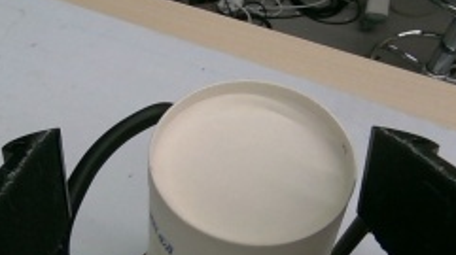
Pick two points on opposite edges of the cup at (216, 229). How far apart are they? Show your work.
True size ≈ 4.9 cm
Endpoints: (150, 227), (335, 235)
Apparent size = √((335 - 150)² + (235 - 227)²) = 185 px
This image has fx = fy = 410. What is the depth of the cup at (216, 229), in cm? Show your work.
Depth = focal length × true size / apparent size = 410 × 4.9 / 185 = 10.9 cm
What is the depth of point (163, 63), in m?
0.341
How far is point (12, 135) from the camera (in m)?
0.302
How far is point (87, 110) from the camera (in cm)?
31.3
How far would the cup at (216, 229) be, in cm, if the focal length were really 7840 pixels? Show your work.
Depth = focal length × true size / apparent size = 7840 × 4.9 / 185 = 207.7 cm
